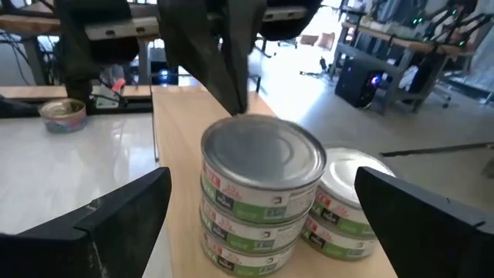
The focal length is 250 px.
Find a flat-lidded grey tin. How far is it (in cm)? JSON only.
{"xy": [265, 157], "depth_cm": 16.0}
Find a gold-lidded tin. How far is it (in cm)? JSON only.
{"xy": [62, 112], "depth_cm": 56.4}
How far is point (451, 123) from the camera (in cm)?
302.3
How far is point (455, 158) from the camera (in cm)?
234.2
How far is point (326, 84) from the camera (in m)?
3.66
